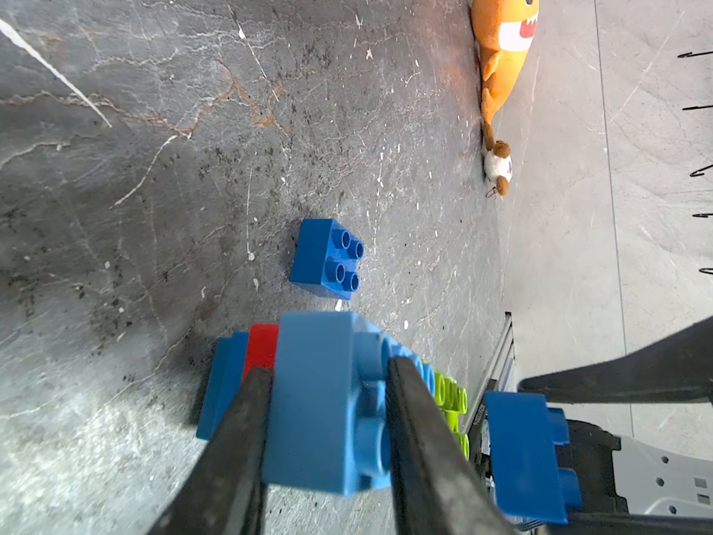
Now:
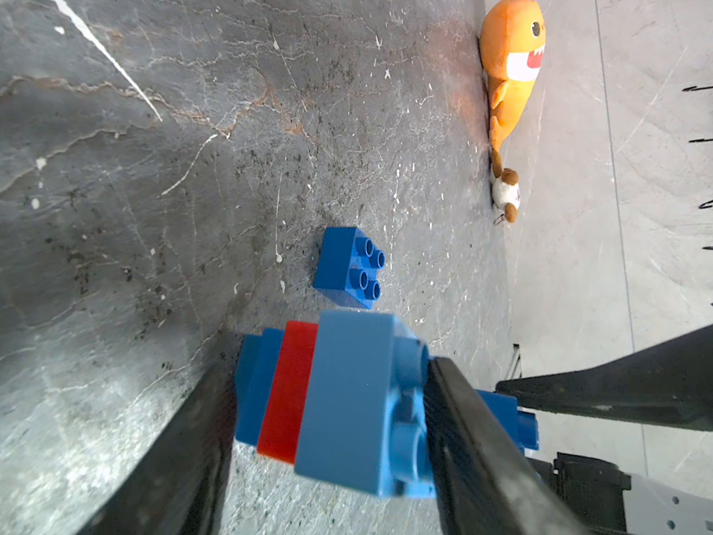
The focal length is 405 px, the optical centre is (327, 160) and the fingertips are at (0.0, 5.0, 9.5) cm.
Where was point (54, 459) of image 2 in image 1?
[6, 486]
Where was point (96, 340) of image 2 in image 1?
[47, 362]
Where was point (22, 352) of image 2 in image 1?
out of view
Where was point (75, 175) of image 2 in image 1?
[12, 194]
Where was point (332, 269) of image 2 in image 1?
[308, 263]
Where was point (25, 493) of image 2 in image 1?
out of view
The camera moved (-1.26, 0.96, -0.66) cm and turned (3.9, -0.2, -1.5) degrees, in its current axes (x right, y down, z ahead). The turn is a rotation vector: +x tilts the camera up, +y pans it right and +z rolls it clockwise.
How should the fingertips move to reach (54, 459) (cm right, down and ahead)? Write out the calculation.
Same point in image 1: (6, 486)
Lens distortion: small
Corrected for the turn = (6, 486) rotated by (-3.9, 0.2, 1.5) degrees = (-20, 524)
Shift in x = -20 - 54 = -74 px
Pixels from centre = -20 - 327 = -347 px
Depth = (focal length · move right - pixels from centre · move ahead) / shift = (405 · (-1.26) - (-347) · (-0.66)) / (-74) = (-510.3 - 229.02) / (-74) = -739.32 / (-74) = 10.0 cm
Right of the camera ≈ -6.7 cm
Down from the camera ≈ 6.9 cm
Offset = (right, down, depth) - fingertips = (-6.7, 6.9, 10.0) - (0.0, 5.0, 9.5) = (-6.7, 1.9, 0.5) cm
If I closed now, would that point be between the fingertips? no
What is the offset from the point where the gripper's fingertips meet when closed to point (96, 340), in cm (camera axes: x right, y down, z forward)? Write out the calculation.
Same point in image 1: (47, 362)
Lens distortion: small
Corrected for the turn = (47, 362) rotated by (-3.9, 0.2, 1.5) degrees = (33, 389)
Shift in x = 33 - 96 = -63 px
Pixels from centre = 33 - 327 = -294 px
Depth = (focal length · move right - pixels from centre · move ahead) / shift = (405 · (-1.26) - (-294) · (-0.66)) / (-63) = (-510.3 - 194.04) / (-63) = -704.34 / (-63) = 11.2 cm
Right of the camera ≈ -6.4 cm
Down from the camera ≈ 4.7 cm
Offset = (right, down, depth) - fingertips = (-6.4, 4.7, 11.2) - (0.0, 5.0, 9.5) = (-6.4, -0.3, 1.7) cm
If I closed now, would that point be between the fingertips? no
